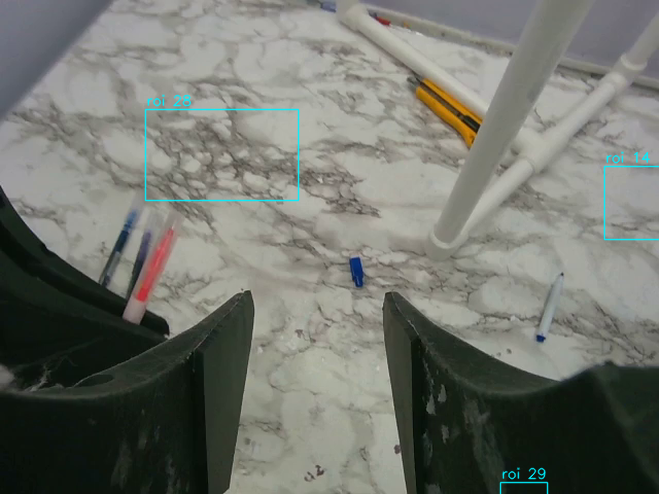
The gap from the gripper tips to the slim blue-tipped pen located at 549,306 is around 15.1 inches.
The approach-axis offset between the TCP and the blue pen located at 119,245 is 9.3 inches.
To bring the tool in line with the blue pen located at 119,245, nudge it left.
